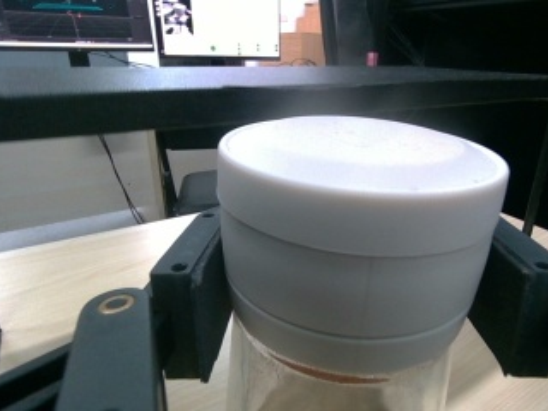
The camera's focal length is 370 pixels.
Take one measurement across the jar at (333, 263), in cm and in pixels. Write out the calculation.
True size ~ 5.2 cm
Edges: (225, 263), (483, 263)
Size in the image = 483 - 225 = 258 px
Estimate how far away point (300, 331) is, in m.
0.068
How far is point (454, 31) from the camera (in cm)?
140.0
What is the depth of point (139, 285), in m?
0.412
